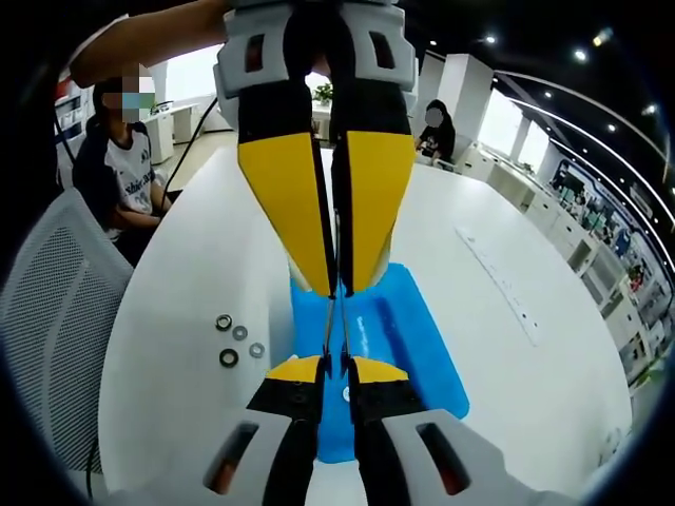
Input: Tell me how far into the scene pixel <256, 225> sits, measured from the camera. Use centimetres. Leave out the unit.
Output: 32.5
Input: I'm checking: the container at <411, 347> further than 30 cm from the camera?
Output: Nope.
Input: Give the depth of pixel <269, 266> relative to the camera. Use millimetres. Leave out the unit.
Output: 268
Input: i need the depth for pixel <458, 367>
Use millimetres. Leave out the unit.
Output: 204
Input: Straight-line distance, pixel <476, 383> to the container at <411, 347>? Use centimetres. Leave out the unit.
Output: 10.0
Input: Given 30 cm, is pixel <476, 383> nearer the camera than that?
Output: Yep.
